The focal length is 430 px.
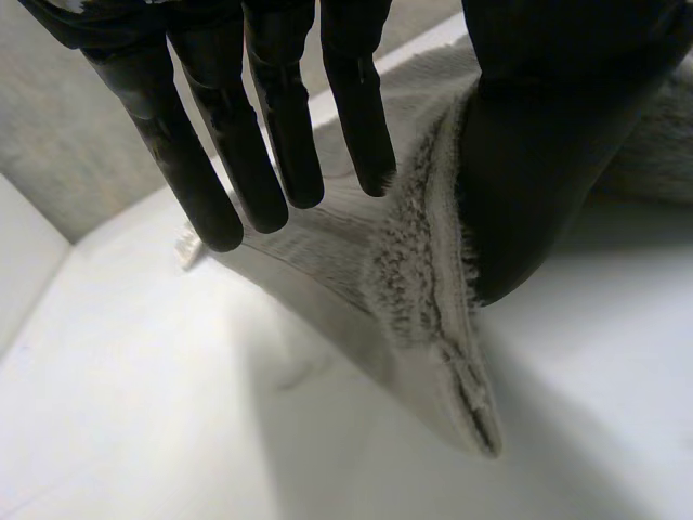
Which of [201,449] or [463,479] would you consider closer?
[463,479]

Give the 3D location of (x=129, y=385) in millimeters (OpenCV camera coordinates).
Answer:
(-123, 68, 238)

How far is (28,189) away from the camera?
61.1 cm

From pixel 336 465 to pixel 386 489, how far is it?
0.020 meters

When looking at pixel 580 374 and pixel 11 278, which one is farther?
pixel 11 278

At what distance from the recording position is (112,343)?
0.291m

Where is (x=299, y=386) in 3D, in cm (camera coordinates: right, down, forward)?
(-2.0, 5.0, 17.5)

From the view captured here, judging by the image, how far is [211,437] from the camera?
0.176 metres

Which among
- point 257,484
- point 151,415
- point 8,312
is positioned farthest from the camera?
point 8,312

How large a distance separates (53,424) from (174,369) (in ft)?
0.294

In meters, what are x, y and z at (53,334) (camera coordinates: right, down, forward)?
(-0.256, 0.062, 0.367)

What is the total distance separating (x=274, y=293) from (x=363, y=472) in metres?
0.125

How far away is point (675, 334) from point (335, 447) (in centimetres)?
11.1

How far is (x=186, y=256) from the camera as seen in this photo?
1.124 ft

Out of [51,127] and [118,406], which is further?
[51,127]

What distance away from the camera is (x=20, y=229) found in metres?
0.545

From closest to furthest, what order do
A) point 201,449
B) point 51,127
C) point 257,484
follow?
point 257,484 → point 201,449 → point 51,127

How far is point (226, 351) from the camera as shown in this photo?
0.714 feet

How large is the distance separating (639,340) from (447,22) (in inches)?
27.72

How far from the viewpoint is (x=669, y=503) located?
0.315 feet

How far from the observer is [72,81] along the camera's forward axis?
1.897ft

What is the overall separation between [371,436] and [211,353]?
4.45 inches

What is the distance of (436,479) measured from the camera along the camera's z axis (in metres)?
0.123
